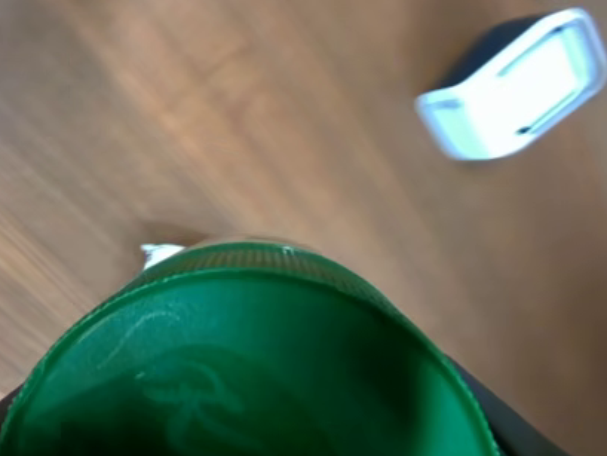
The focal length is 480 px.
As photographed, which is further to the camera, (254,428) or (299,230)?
(299,230)

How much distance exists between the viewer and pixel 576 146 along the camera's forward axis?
0.601 metres

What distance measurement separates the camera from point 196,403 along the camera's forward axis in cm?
6.8

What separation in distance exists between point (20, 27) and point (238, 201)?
203 millimetres

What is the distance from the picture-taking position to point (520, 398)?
25.61 inches

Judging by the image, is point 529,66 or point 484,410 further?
point 529,66

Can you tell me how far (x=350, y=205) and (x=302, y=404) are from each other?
1.297 feet

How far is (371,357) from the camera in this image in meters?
0.070

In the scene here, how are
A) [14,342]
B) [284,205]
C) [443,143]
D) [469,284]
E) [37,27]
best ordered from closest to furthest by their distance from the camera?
[37,27] → [14,342] → [284,205] → [443,143] → [469,284]

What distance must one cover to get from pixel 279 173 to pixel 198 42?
126 millimetres

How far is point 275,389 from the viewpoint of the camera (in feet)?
0.227

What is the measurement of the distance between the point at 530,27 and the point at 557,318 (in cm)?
39.2

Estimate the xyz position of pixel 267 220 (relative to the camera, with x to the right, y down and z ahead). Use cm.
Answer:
(-3.2, -0.7, 42.0)

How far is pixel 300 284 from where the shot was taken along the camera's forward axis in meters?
0.069

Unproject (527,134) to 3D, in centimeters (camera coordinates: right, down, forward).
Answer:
(20.2, -8.5, 45.8)

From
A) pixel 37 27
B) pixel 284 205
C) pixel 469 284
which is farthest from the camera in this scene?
pixel 469 284

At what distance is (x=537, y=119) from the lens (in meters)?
0.454

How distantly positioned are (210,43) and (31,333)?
0.847ft

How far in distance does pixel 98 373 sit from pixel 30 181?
307mm

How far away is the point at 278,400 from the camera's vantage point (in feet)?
0.228

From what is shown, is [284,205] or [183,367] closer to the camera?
[183,367]

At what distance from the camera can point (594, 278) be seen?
674mm

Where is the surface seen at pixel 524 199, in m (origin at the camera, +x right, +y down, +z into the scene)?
(0.250, -0.033, 0.576)
